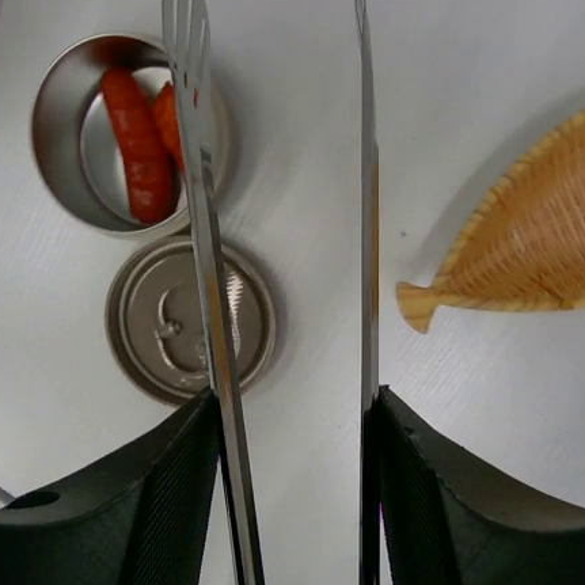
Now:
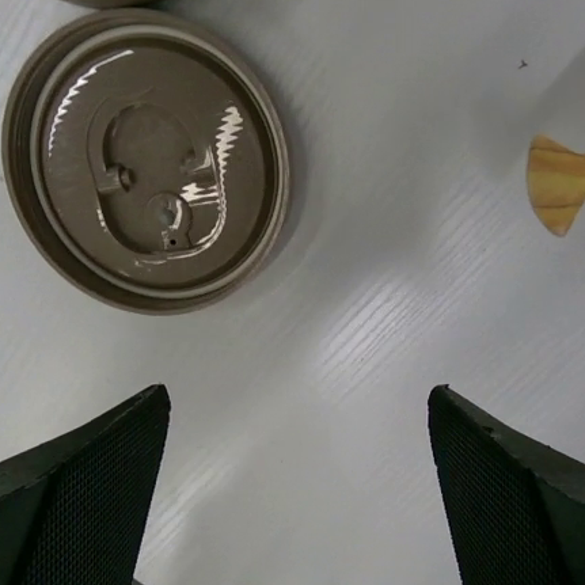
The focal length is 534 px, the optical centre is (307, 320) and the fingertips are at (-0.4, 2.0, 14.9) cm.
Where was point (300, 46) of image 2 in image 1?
[272, 239]
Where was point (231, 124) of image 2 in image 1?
[235, 289]
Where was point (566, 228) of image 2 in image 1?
[425, 328]
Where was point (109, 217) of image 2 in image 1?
[167, 352]
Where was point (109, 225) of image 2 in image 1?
[168, 357]
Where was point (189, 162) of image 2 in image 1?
[213, 313]
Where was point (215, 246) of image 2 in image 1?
[234, 362]
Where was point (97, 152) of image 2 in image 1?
[159, 314]
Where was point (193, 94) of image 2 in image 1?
[212, 275]
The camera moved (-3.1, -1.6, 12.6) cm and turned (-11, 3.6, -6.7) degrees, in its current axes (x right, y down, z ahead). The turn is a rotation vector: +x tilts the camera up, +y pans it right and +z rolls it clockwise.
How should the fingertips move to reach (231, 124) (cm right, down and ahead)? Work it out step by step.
In image 1: (235, 289)
Lens distortion: small
Without the rotation = (235, 289) rotated by (11, -3.6, 6.7) degrees = (208, 172)
Parallax in y = 172 - 124 = 48 px
Pixels from centre = 172 - 320 = -148 px
Depth = (focal length * move down - pixels from centre * move ahead) / parallax = (534 * (-1.6) - (-148) * 12.6) / 48 = (-854.4 - (-1864.8)) / 48 = 1010.4 / 48 = 21.1 cm
Right of the camera = (x - centre x) * depth / focal length = (231 - 307) * 21.1 / 534 = -3.0 cm
Down from the camera = (y - centre y) * depth / focal length = (124 - 320) * 21.1 / 534 = -7.7 cm
Offset = (right, down, depth) - fingertips = (-3.0, -7.7, 21.1) - (-0.4, 2.0, 14.9) = (-2.6, -9.7, 6.2) cm
Between the fingers? no
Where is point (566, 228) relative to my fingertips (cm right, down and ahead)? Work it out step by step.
In image 1: (425, 328)
Lens distortion: small
Without the rotation = (425, 328) rotated by (11, -3.6, 6.7) degrees = (396, 237)
Parallax in x = 396 - 566 = -170 px
Pixels from centre = 396 - 307 = 89 px
Depth = (focal length * move right - pixels from centre * move ahead) / parallax = (534 * (-3.1) - 89 * 12.6) / (-170) = (-1655.4 - 1121.4) / (-170) = -2776.8 / (-170) = 16.3 cm
Right of the camera = (x - centre x) * depth / focal length = (566 - 307) * 16.3 / 534 = 7.9 cm
Down from the camera = (y - centre y) * depth / focal length = (228 - 320) * 16.3 / 534 = -2.8 cm
Offset = (right, down, depth) - fingertips = (7.9, -2.8, 16.3) - (-0.4, 2.0, 14.9) = (8.3, -4.8, 1.4) cm
Between the fingers? no
